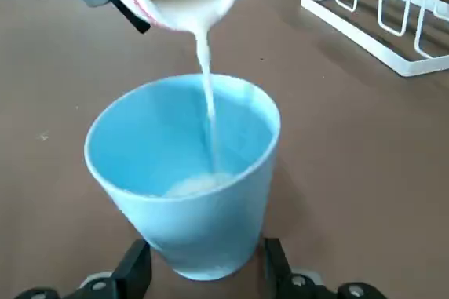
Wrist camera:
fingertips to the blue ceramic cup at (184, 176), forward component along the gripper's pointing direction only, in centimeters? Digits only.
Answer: 2.2
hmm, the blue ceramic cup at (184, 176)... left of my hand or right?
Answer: left
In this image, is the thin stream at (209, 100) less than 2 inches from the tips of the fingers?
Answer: No.
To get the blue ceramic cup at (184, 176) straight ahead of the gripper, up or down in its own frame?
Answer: up
